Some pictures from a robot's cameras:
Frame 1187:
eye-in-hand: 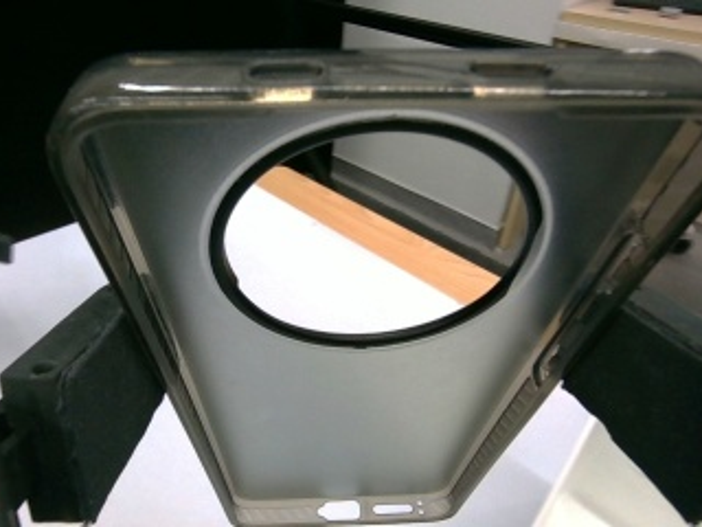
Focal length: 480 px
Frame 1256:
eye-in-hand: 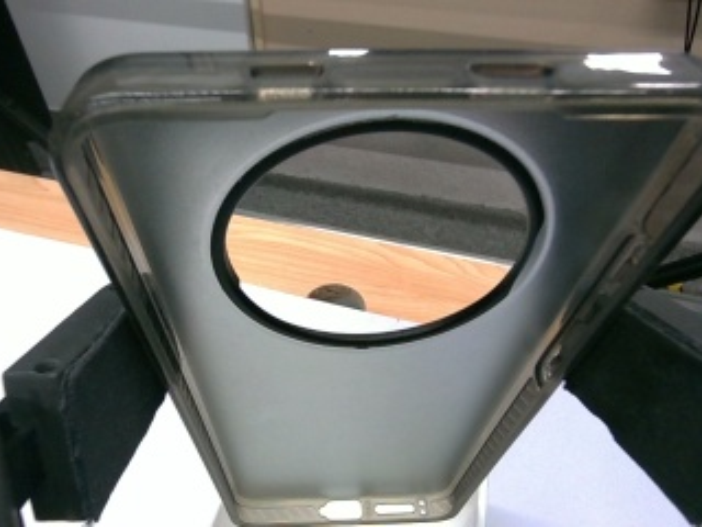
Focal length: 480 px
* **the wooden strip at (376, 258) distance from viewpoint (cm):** 42.6
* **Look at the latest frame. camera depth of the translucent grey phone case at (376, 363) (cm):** 8.5
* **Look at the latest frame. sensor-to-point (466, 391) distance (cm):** 9.3
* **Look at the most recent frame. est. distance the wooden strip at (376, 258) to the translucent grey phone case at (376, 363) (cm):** 34.3
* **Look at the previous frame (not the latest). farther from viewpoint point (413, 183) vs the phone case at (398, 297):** point (413, 183)
